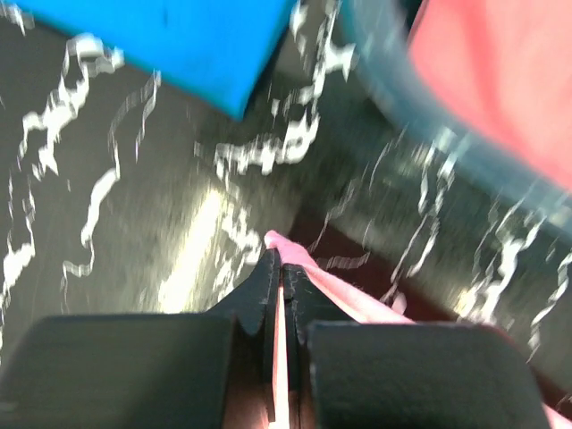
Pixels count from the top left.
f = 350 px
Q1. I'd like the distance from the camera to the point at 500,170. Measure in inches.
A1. about 5.3 inches

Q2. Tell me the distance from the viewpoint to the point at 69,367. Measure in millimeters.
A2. about 31 millimeters

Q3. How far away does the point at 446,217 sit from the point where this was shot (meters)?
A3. about 0.213 meters

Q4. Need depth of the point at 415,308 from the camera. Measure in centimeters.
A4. about 22.0 centimeters

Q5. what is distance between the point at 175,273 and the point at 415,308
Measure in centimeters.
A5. about 15.3 centimeters

